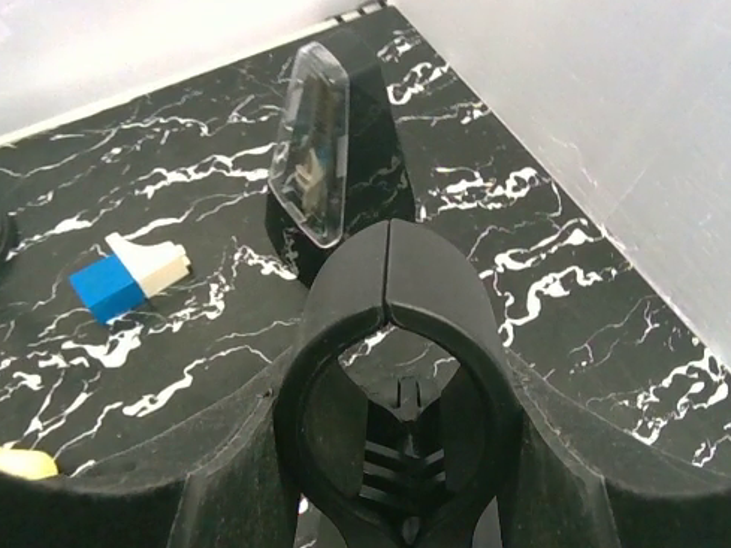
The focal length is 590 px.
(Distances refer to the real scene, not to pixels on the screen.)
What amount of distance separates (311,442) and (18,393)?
40.8cm

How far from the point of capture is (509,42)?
541 mm

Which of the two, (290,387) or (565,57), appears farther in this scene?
(565,57)

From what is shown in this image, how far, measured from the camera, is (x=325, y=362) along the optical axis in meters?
0.111

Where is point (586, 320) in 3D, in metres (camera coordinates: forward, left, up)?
(0.490, -0.190, -0.040)

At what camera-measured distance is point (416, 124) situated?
58.7cm

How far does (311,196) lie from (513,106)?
261 millimetres

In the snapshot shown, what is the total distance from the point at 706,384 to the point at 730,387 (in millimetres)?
21

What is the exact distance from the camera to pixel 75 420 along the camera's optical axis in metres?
0.435

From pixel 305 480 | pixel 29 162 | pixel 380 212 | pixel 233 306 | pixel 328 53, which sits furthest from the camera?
pixel 29 162

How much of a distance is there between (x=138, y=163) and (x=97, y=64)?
0.420 feet

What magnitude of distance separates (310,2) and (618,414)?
21.42 inches

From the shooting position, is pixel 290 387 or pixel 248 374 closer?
pixel 290 387

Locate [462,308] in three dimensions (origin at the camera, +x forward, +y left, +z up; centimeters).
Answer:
(11.8, -2.0, -0.7)

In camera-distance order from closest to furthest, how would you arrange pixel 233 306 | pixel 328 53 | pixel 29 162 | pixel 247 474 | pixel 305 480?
1. pixel 247 474
2. pixel 305 480
3. pixel 328 53
4. pixel 233 306
5. pixel 29 162

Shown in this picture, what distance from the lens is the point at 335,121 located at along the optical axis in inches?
14.34

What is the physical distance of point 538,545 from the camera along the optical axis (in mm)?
95

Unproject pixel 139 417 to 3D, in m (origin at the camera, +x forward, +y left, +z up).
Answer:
(0.438, 0.165, -0.105)

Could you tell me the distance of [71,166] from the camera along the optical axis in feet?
1.782

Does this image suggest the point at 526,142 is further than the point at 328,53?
Yes

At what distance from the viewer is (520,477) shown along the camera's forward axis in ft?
0.359

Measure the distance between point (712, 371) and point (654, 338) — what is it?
55mm

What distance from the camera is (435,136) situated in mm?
582
